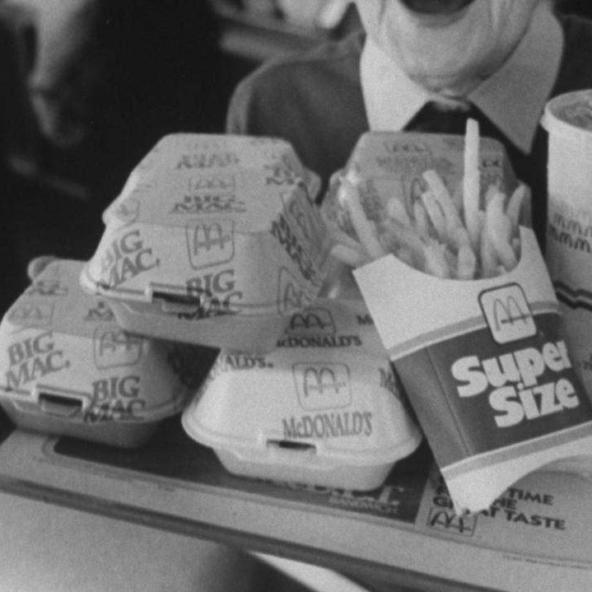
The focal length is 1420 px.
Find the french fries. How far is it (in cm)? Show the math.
Position in the image: (436, 224)
Edge pixels: (333, 229), (520, 219)
Size in the image = √((520 − 333)² + (229 − 219)²) = 187 px
Physical size ≈ 11.0 cm
Depth = focal length × physical size ÷ size in the image = 1420 × 11.0 ÷ 187 = 83.5 cm
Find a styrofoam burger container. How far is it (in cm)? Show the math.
Position in the image: (212, 242)
Edge pixels: (86, 289), (318, 185)
Size in the image = √((318 − 86)² + (289 − 185)²) = 254 px
Physical size ≈ 14.3 cm
Depth = focal length × physical size ÷ size in the image = 1420 × 14.3 ÷ 254 = 79.9 cm
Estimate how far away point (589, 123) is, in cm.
82.5
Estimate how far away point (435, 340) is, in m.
0.787
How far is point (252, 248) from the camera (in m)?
0.785
